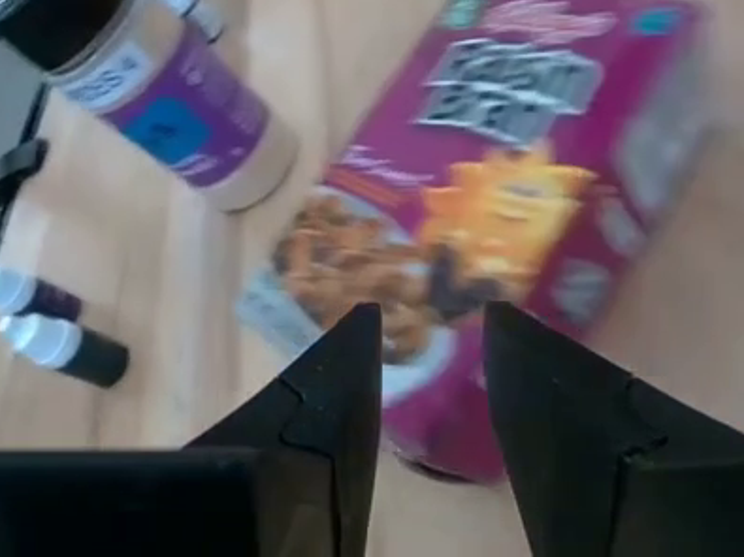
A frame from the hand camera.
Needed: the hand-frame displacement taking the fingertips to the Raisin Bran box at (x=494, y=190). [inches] 0.7 to the right / 0.5 up / 1.5 forward
